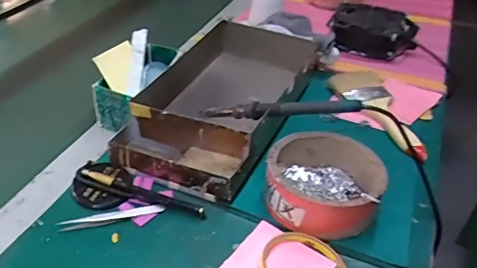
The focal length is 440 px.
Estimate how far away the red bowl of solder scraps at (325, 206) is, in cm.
49.6
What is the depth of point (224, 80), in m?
0.59
